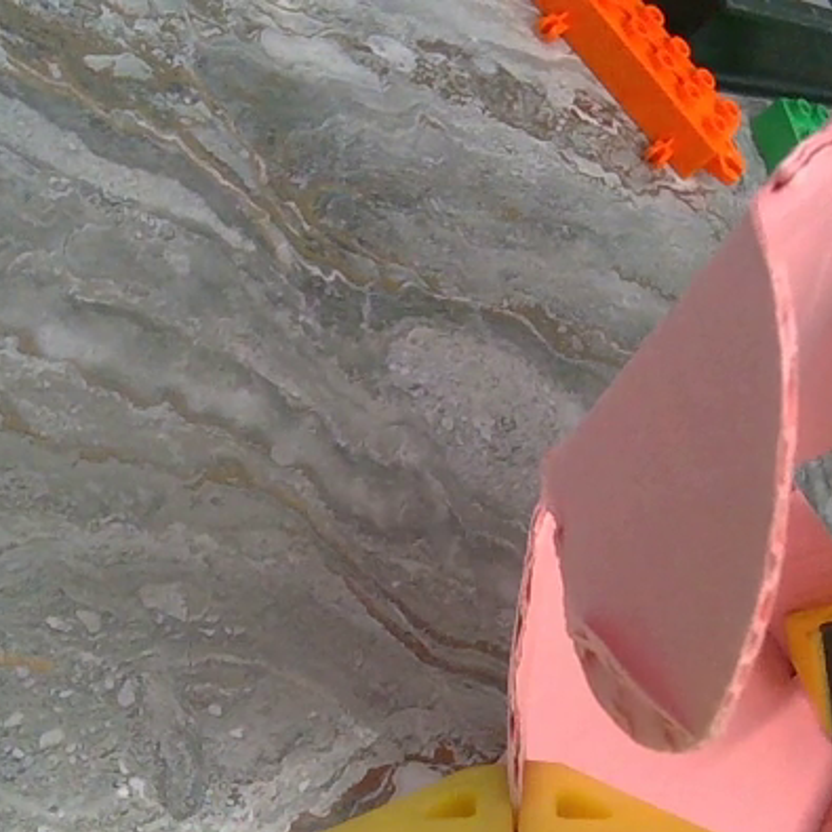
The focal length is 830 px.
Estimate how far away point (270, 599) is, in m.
0.19
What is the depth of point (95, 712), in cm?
16.5
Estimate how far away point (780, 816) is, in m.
0.24
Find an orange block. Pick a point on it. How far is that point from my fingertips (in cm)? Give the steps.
Where the fingertips would meet: at (510, 817), depth ≈ 9.3 cm
Orange block: at (622, 41), depth ≈ 32.0 cm
Forward = object depth - fingertip depth = 32.0 - 9.3 = 22.7 cm
Right of the fingertips ≈ 4.7 cm
Down from the fingertips ≈ -21.7 cm
Straight-line distance = √(forward² + right² + down²) = √(22.7² + 4.7² + (-21.7)²) = 31.8 cm
